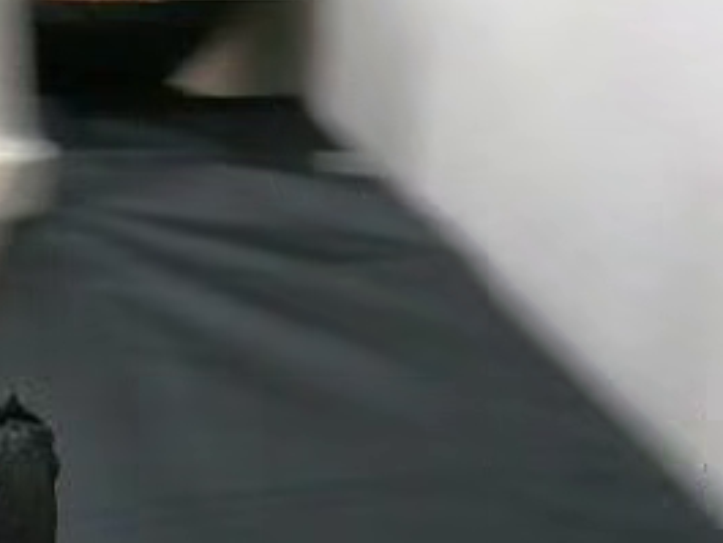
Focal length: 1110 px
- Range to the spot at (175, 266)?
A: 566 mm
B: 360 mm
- A
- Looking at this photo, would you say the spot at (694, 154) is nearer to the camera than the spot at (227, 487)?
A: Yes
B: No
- B
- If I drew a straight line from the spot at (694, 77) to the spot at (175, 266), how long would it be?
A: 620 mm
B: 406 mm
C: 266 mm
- C
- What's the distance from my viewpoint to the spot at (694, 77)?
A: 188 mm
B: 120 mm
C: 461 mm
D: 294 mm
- C
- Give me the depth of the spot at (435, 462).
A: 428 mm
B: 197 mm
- A
